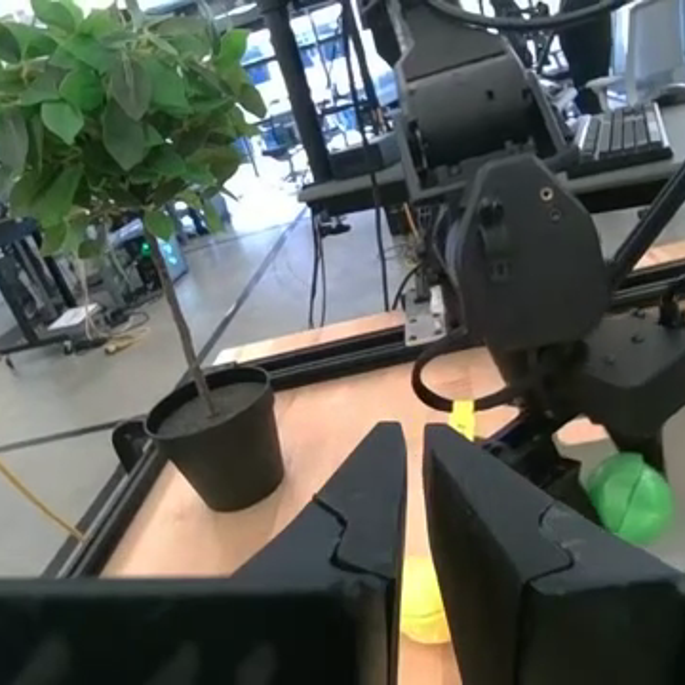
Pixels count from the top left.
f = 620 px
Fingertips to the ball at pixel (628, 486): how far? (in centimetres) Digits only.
27.9
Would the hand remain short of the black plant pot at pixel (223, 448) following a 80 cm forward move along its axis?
no
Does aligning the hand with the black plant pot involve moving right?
no
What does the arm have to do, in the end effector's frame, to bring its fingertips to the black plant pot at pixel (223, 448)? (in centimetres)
12.8 left / 20.2 down / 36.5 forward
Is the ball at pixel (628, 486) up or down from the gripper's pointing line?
down
